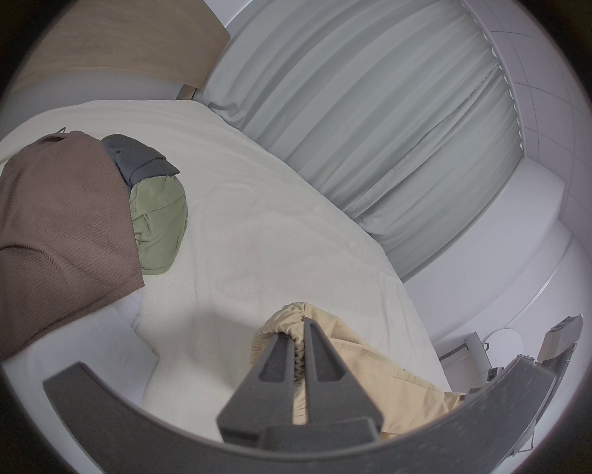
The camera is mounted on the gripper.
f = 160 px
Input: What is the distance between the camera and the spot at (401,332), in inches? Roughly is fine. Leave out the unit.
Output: 18
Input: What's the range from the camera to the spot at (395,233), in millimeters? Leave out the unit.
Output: 1415
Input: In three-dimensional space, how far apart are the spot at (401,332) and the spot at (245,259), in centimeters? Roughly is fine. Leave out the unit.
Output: 60
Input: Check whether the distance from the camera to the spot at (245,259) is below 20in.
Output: yep
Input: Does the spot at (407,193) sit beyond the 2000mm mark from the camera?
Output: nope
